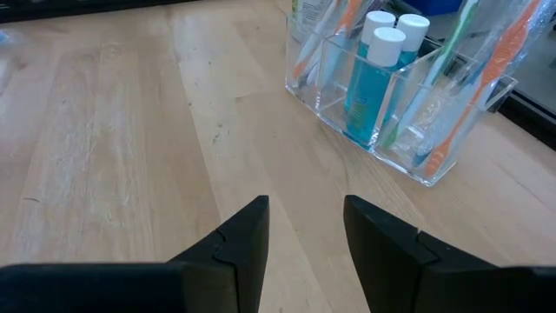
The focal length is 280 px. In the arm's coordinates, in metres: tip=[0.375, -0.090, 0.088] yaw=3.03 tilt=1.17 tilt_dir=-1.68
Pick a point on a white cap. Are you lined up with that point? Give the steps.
White cap: pixel (413, 24)
Spot straight below the gripper: (298, 295)
Error right in the picture ≈ 0.090 m
Error up in the picture ≈ 0.154 m
Picture right, in the arm's axes = (cos(yaw), sin(yaw)) = (cos(3.03), sin(3.03)) = (-0.994, 0.111)
Picture up, in the arm's axes = (-sin(yaw), cos(yaw)) = (-0.111, -0.994)
Move = error right · picture right + error up · picture up = 0.090 · (-0.994, 0.111) + 0.154 · (-0.111, -0.994) = (-0.107, -0.143) m
Target = tip + move = (0.375, -0.090) + (-0.107, -0.143) = (0.268, -0.233) m
Distance to move = √((-0.107)² + (-0.143)²) = 0.179 m
Lined up (within 0.02 m)? 0.179 ≥ 0.02, so no
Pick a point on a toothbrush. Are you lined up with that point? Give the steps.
Toothbrush: pixel (512, 40)
Spot straight below the gripper: (298, 295)
Error right in the picture ≈ 0.133 m
Error up in the picture ≈ 0.107 m
Picture right, in the arm's axes = (cos(yaw), sin(yaw)) = (cos(3.03), sin(3.03)) = (-0.994, 0.111)
Picture up, in the arm's axes = (-sin(yaw), cos(yaw)) = (-0.111, -0.994)
Move = error right · picture right + error up · picture up = 0.133 · (-0.994, 0.111) + 0.107 · (-0.111, -0.994) = (-0.144, -0.092) m
Target = tip + move = (0.375, -0.090) + (-0.144, -0.092) = (0.231, -0.182) m
Distance to move = √((-0.144)² + (-0.092)²) = 0.171 m
Lined up (within 0.02 m)? 0.171 ≥ 0.02, so no
